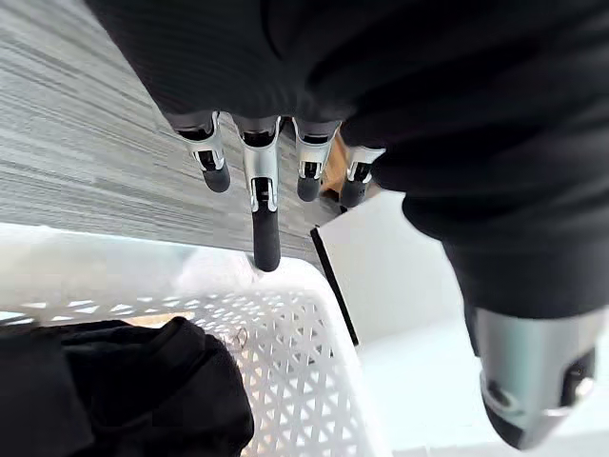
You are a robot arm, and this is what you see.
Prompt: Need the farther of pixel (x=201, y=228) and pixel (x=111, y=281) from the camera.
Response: Pixel (x=201, y=228) is the more distant one.

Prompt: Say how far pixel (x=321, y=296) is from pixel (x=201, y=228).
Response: It's about 69.8 cm.

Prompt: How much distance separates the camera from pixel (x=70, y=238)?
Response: 7.1 cm from the camera.

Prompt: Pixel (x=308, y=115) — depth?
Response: Maybe 8.1 cm.

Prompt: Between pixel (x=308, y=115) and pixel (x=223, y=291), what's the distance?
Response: That's roughly 7.8 cm.

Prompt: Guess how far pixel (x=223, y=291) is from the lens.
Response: It's 11.9 cm away.

